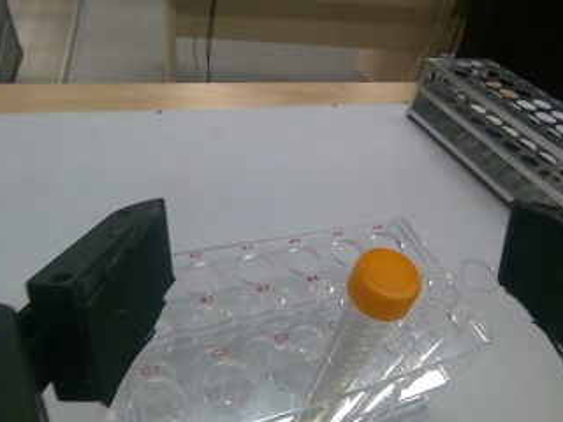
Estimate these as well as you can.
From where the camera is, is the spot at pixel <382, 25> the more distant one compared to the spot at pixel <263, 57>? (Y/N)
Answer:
N
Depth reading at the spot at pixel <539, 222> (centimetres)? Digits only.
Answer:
8.5
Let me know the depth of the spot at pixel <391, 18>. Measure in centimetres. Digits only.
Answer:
156.5
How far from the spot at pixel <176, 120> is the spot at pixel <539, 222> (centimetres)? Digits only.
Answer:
34.9
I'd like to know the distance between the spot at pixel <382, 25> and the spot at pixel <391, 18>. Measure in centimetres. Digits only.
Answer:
4.3
